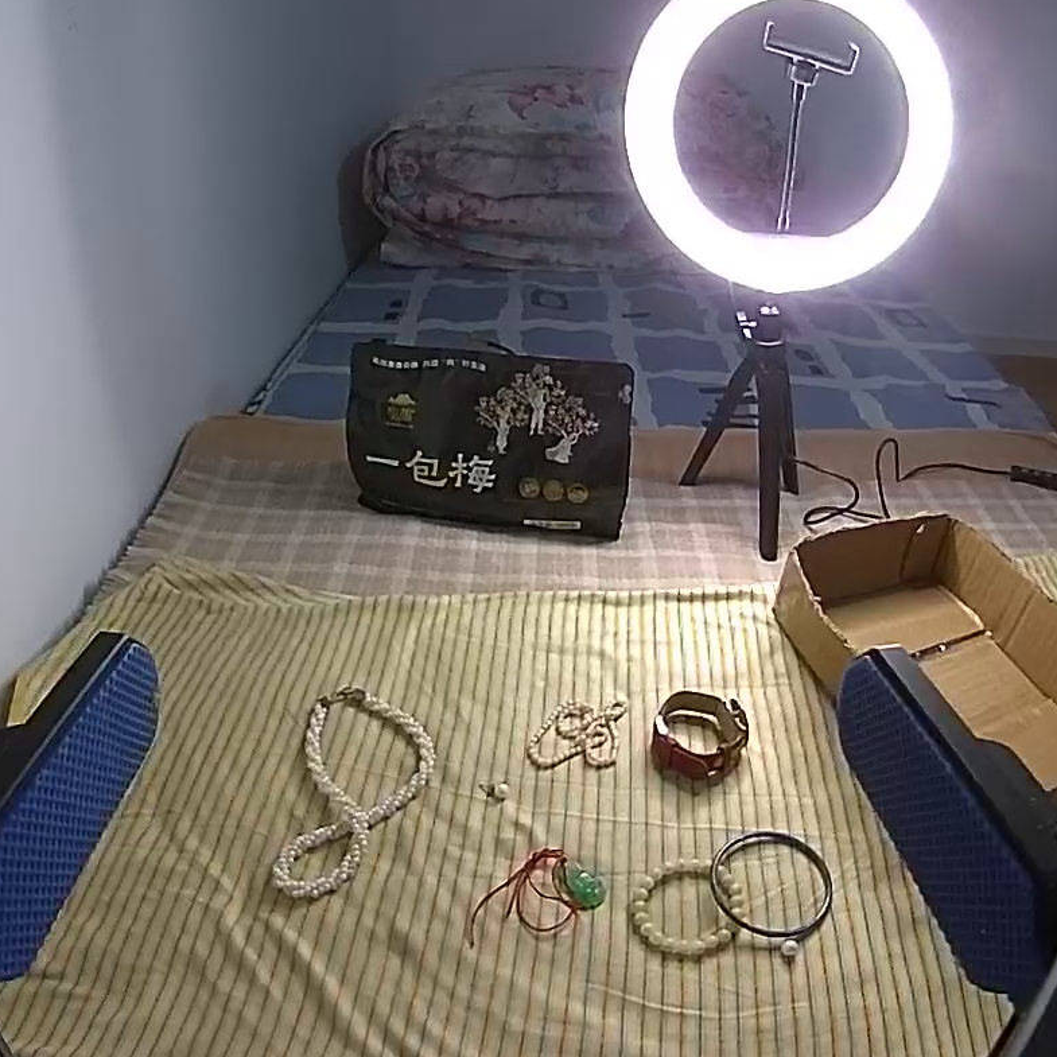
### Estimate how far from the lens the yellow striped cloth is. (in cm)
29.1 cm

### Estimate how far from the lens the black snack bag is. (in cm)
67.3 cm

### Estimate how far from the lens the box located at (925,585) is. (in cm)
59.3 cm

